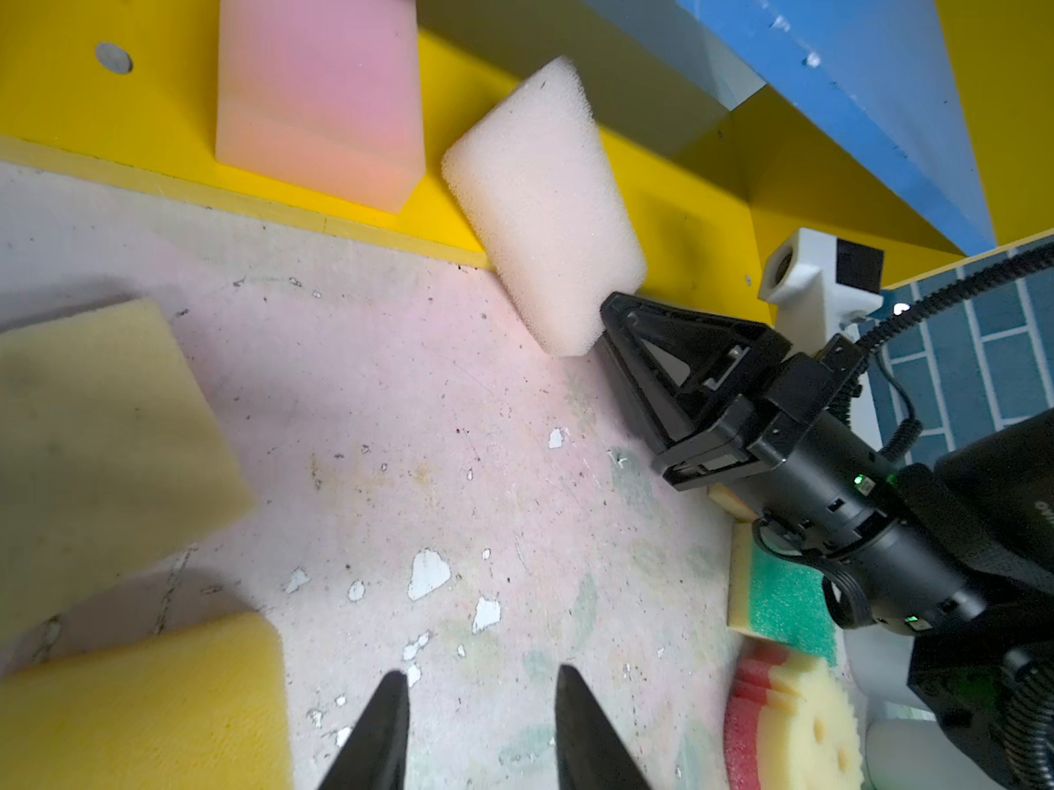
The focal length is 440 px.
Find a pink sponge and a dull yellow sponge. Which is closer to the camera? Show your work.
Pink sponge: pixel (320, 119), depth ~ 15.3 cm
Dull yellow sponge: pixel (47, 466), depth ~ 11.8 cm
Depths: 11.8 < 15.3
Closer to the camera: dull yellow sponge
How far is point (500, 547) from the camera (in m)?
0.216
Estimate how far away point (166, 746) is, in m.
0.118
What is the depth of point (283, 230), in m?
0.182
